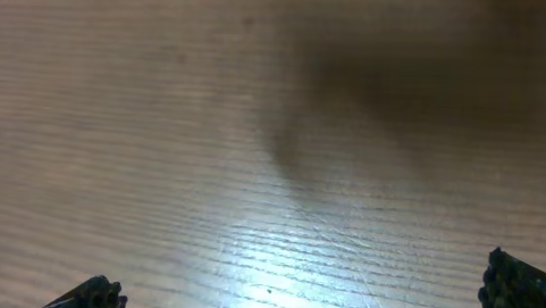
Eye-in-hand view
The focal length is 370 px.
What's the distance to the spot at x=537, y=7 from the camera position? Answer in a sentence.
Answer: It's about 146mm away.
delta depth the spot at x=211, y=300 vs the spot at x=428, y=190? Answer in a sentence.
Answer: Depth difference is 26mm.
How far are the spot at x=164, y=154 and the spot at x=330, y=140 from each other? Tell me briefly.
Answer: roughly 84mm
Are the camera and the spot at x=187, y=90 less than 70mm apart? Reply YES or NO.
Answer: NO
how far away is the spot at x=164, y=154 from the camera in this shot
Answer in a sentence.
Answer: The spot at x=164, y=154 sits about 188mm away.
